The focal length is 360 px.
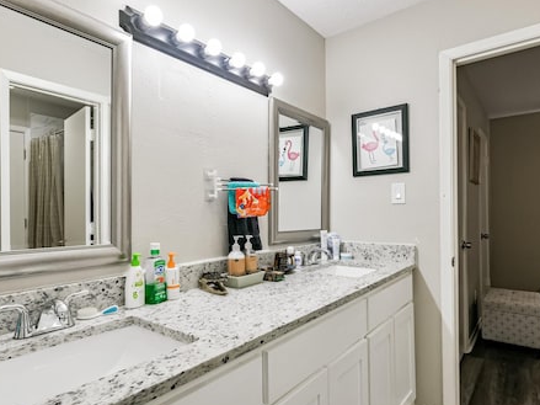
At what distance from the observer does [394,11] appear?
7.26 ft

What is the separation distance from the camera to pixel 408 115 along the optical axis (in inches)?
84.8

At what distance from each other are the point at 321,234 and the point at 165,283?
3.99ft

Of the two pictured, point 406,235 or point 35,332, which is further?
point 406,235

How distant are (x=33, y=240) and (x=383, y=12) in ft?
7.27

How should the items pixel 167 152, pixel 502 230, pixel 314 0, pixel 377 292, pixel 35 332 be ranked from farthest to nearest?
pixel 502 230 > pixel 314 0 > pixel 377 292 > pixel 167 152 > pixel 35 332

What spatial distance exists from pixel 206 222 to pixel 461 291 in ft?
7.28

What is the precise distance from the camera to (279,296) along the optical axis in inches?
51.7

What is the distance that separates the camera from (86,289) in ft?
3.43

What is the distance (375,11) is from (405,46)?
27cm

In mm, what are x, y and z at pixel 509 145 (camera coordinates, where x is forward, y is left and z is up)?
(4571, -2856, 672)

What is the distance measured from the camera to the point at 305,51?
7.46ft

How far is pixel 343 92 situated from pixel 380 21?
45 centimetres

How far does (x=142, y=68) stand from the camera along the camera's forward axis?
1285mm

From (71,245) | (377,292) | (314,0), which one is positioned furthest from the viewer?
(314,0)

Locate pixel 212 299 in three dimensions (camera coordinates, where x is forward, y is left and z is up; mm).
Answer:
(1251, 211, -350)

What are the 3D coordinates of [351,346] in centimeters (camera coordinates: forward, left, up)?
(138, -31, -55)

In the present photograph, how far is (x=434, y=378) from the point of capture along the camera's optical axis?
205cm

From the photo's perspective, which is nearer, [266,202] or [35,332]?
[35,332]

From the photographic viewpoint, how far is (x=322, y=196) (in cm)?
235

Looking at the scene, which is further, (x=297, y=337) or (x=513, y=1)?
(x=513, y=1)

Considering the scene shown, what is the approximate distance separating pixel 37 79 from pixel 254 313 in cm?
96

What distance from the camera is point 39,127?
1004 mm
